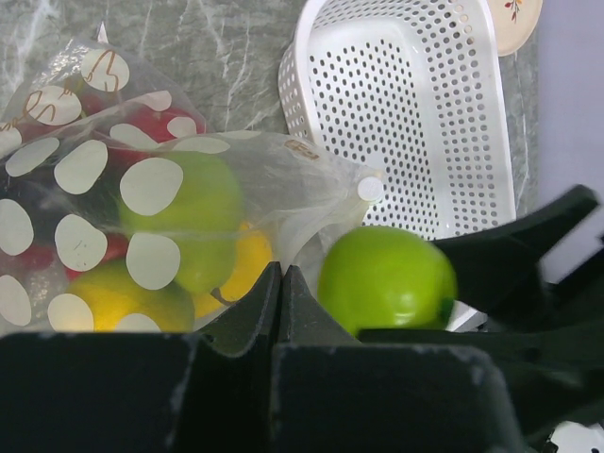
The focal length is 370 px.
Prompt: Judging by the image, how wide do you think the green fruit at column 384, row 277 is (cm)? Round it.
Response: 8

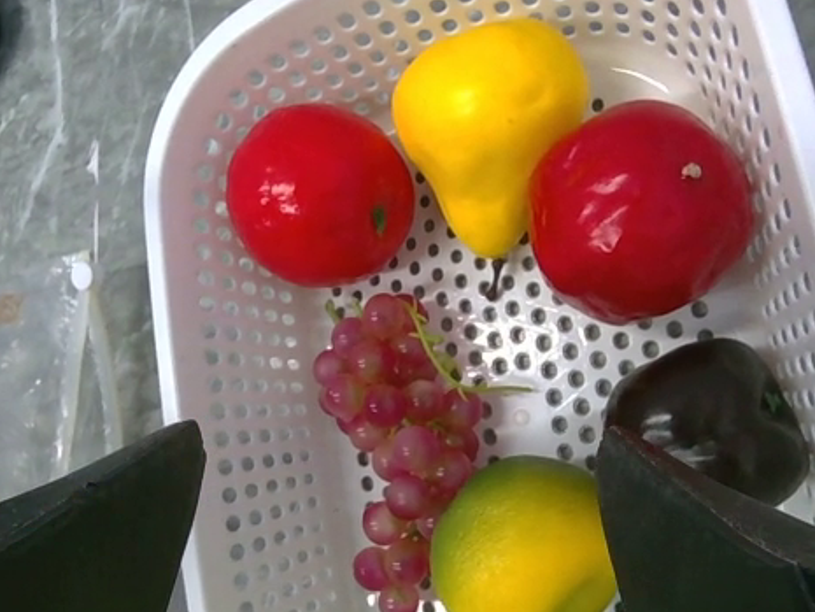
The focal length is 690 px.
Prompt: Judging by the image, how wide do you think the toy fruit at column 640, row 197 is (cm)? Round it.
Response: 7

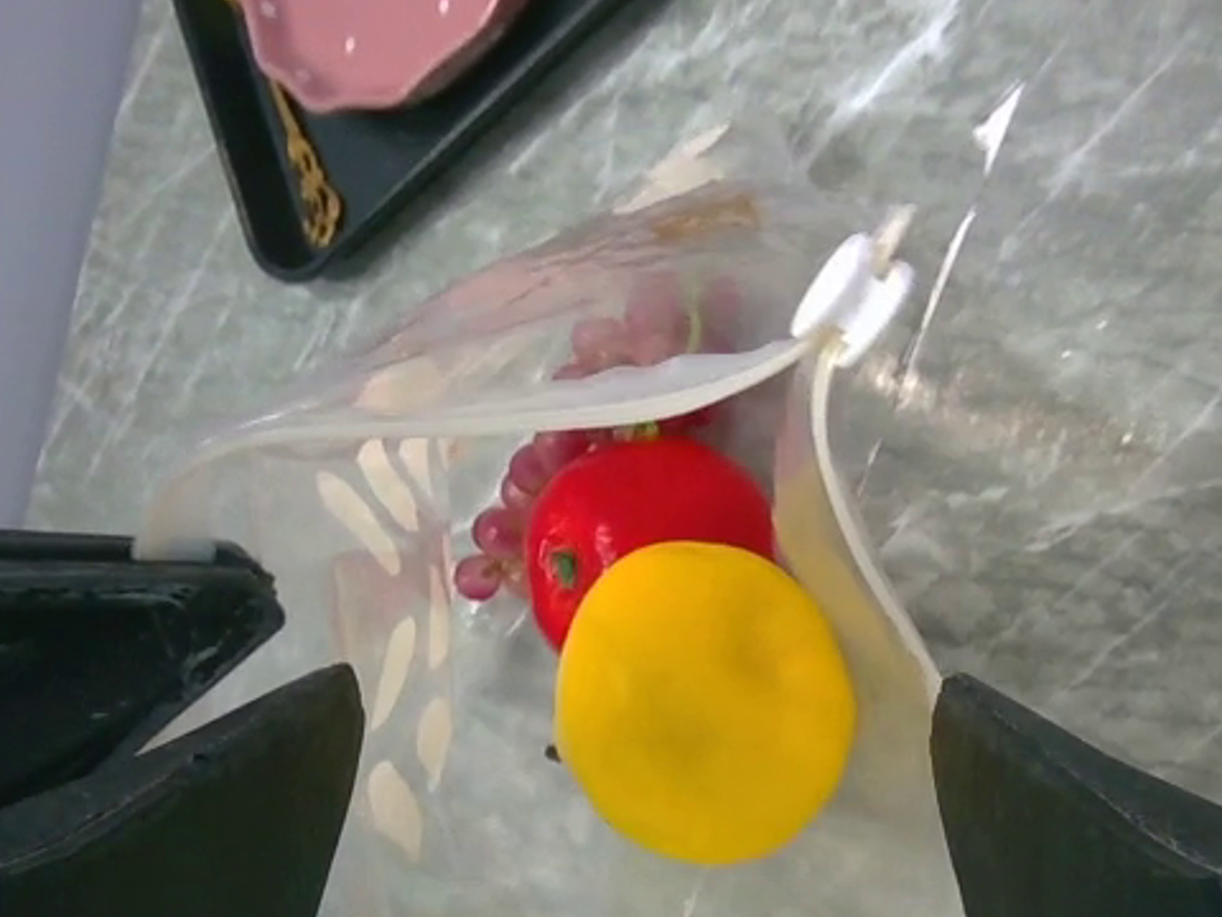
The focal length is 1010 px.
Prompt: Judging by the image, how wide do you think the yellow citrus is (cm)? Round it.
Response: 7

